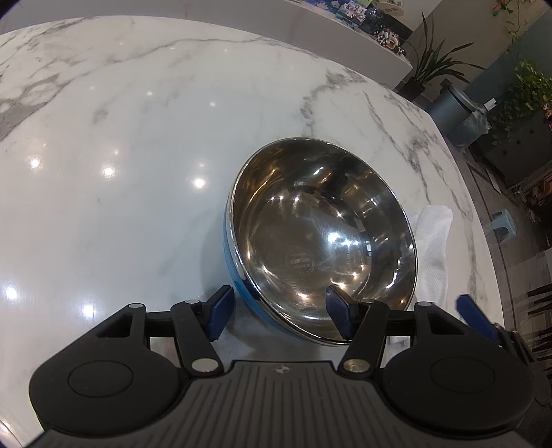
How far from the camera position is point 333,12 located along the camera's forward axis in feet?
3.416

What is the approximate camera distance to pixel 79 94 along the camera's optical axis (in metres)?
0.179

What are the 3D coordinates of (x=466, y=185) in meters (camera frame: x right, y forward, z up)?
(1.365, 1.512, 0.324)

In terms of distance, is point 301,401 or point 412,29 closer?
point 301,401

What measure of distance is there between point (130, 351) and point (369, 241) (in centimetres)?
16.9

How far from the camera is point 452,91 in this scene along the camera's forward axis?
4.128 ft

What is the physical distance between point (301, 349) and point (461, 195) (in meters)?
0.450

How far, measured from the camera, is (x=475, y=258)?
350mm

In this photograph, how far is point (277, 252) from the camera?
6.75 inches

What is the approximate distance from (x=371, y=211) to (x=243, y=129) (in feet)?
0.490

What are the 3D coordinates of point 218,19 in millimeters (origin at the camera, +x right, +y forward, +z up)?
(-310, 941, 1053)

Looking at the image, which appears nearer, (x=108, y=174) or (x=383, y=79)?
(x=108, y=174)

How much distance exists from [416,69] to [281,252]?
184.9 centimetres

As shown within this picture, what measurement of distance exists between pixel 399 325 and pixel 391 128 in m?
0.391

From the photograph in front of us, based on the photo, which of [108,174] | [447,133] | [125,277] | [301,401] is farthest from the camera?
[447,133]

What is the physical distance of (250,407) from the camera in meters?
0.046

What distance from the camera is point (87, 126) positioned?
0.173 m

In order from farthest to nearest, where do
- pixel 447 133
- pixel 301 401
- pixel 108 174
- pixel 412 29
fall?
pixel 447 133 → pixel 412 29 → pixel 108 174 → pixel 301 401

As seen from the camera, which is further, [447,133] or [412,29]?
[447,133]

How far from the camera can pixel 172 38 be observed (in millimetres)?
271

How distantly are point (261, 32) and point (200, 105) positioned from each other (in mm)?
1203

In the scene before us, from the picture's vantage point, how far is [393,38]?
113.0 centimetres

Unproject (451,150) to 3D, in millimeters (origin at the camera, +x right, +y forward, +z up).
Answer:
(1335, 1627, 624)
